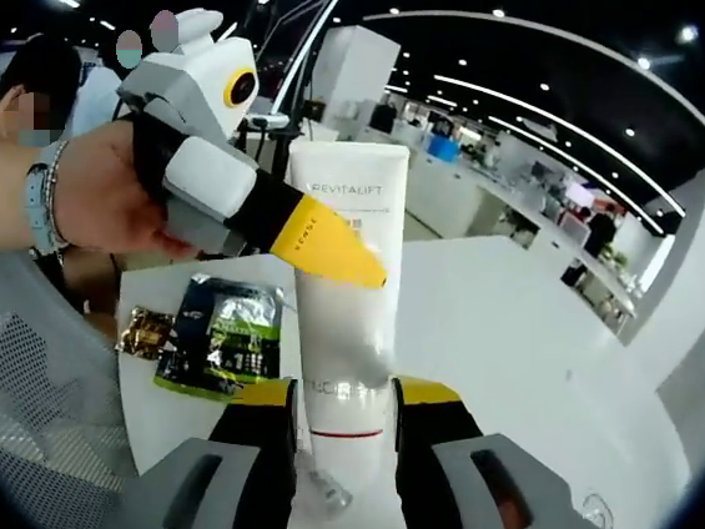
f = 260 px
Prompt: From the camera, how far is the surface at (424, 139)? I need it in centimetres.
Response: 279 cm

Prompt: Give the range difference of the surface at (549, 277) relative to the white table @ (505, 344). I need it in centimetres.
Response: 37 cm

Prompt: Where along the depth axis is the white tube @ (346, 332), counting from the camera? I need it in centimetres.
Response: 10 cm

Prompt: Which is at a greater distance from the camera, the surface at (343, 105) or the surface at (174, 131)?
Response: The surface at (343, 105)

